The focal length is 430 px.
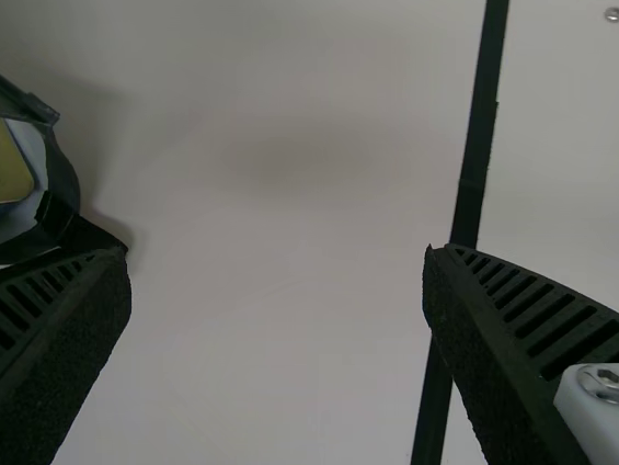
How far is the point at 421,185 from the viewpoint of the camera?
30.8 cm

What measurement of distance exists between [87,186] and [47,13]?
0.559 ft

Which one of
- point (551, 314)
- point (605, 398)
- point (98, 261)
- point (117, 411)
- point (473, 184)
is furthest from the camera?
point (473, 184)

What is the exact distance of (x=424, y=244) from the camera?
298 mm

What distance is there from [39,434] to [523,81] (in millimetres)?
359

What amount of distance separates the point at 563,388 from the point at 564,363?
0.011m

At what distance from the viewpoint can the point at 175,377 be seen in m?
0.284

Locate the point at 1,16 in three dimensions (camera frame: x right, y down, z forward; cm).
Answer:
(-26.7, -18.7, 36.8)

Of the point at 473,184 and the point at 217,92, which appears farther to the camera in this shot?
the point at 217,92

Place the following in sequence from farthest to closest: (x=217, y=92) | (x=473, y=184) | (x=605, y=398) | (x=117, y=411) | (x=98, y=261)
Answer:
(x=217, y=92) > (x=473, y=184) > (x=117, y=411) > (x=98, y=261) > (x=605, y=398)

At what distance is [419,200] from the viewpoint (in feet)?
1.003

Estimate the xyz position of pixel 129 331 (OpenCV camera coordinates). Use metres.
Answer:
(-0.123, 0.068, 0.293)

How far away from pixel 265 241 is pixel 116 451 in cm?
16.6

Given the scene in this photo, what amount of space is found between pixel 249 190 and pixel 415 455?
8.15 inches

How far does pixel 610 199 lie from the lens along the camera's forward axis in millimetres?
299

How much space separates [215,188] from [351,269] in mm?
115

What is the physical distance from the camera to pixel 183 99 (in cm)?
33.7

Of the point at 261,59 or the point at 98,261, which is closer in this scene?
the point at 98,261

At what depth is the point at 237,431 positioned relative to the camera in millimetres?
273

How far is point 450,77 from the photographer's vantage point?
329 mm

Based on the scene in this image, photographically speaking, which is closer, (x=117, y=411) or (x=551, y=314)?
(x=551, y=314)

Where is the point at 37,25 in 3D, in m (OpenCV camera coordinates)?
(-0.233, -0.177, 0.363)

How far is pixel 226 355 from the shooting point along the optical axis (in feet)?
0.938
